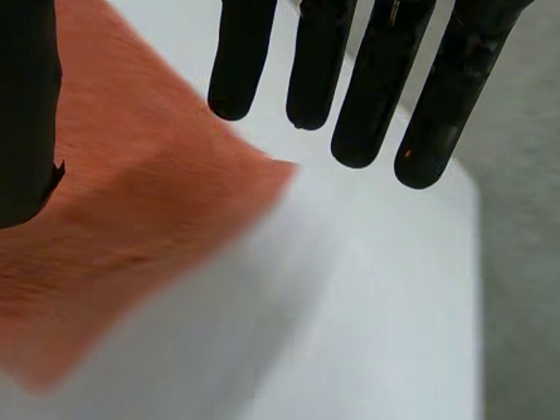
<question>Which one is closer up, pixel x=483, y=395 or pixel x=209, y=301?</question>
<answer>pixel x=209, y=301</answer>
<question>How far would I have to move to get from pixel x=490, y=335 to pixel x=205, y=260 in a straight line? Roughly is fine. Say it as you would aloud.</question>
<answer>six hundred thirteen millimetres</answer>
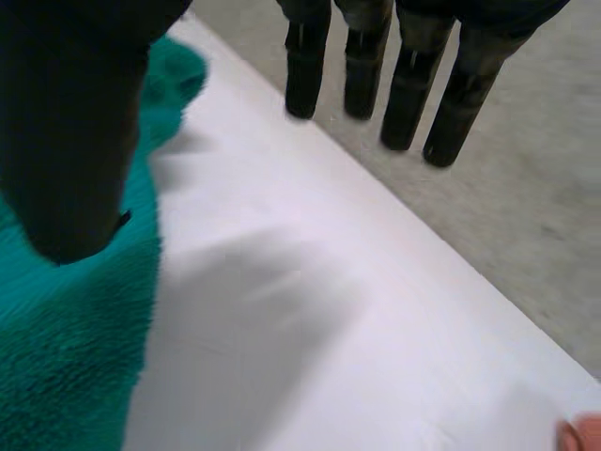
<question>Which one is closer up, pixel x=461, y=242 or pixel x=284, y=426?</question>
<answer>pixel x=284, y=426</answer>
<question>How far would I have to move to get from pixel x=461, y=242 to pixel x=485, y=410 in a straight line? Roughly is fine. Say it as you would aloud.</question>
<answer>three hundred twenty-seven millimetres</answer>
